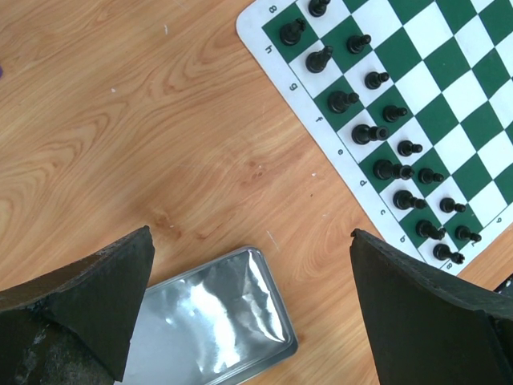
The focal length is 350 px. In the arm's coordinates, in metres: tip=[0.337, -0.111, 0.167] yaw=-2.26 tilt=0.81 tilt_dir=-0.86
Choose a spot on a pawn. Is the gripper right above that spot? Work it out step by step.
Pawn: at (374, 79)
Where the gripper would land: (219, 199)
Offset right in the picture ≈ 0.138 m
Offset up in the picture ≈ 0.109 m
Picture right, in the arm's axes = (cos(yaw), sin(yaw)) = (cos(-2.26), sin(-2.26)) = (-0.636, -0.772)
Picture up, in the arm's axes = (-sin(yaw), cos(yaw)) = (0.772, -0.636)
Move = offset right × picture right + offset up × picture up = 0.138 × (-0.636, -0.772) + 0.109 × (0.772, -0.636) = (-0.004, -0.176) m
New position = tip + move = (0.337, -0.111) + (-0.004, -0.176) = (0.333, -0.287) m
Distance to move = √((-0.004)² + (-0.176)²) = 0.176 m
Lined up (within 0.02 m)? 0.176 ≥ 0.02, so no
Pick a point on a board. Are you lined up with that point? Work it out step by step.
Board: at (487, 82)
Where the gripper would land: (219, 199)
Offset right in the picture ≈ 0.268 m
Offset up in the picture ≈ 0.116 m
Picture right, in the arm's axes = (cos(yaw), sin(yaw)) = (cos(-2.26), sin(-2.26)) = (-0.636, -0.772)
Picture up, in the arm's axes = (-sin(yaw), cos(yaw)) = (0.772, -0.636)
Move = offset right × picture right + offset up × picture up = 0.268 × (-0.636, -0.772) + 0.116 × (0.772, -0.636) = (-0.081, -0.281) m
New position = tip + move = (0.337, -0.111) + (-0.081, -0.281) = (0.256, -0.392) m
Distance to move = √((-0.081)² + (-0.281)²) = 0.292 m
Lined up (within 0.02 m)? 0.292 ≥ 0.02, so no
